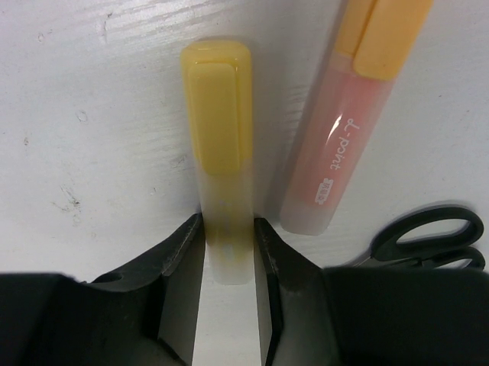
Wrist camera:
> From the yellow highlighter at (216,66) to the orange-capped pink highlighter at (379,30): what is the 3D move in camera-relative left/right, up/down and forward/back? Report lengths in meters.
right: 0.05 metres, then up: 0.01 metres, then back: 0.00 metres
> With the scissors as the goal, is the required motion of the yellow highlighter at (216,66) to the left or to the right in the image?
right
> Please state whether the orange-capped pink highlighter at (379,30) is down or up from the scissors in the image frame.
up
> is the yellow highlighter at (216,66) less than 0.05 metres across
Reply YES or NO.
YES
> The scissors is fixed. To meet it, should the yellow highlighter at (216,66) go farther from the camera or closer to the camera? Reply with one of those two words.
farther
